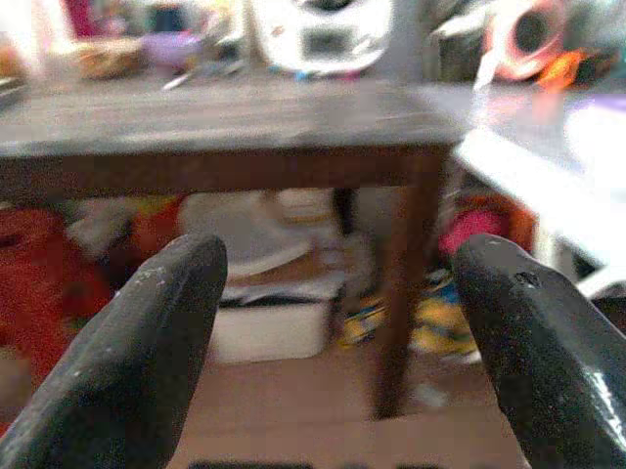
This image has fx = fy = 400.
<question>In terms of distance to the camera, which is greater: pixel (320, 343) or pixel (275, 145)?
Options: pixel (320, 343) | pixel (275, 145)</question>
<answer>pixel (320, 343)</answer>
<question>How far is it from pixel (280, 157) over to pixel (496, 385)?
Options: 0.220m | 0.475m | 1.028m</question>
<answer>0.475m</answer>
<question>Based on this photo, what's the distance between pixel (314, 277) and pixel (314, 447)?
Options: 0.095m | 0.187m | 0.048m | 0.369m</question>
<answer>0.369m</answer>
